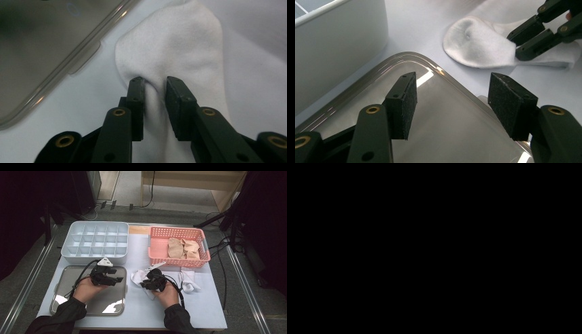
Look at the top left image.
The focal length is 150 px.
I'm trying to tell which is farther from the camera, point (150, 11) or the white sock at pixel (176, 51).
point (150, 11)
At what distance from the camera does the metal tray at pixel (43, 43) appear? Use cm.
16.0 cm
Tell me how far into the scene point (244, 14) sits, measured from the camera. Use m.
0.119 m
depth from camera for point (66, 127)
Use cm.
12.9 cm
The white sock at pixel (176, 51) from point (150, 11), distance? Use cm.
6.6 cm
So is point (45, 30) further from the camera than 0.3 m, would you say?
no
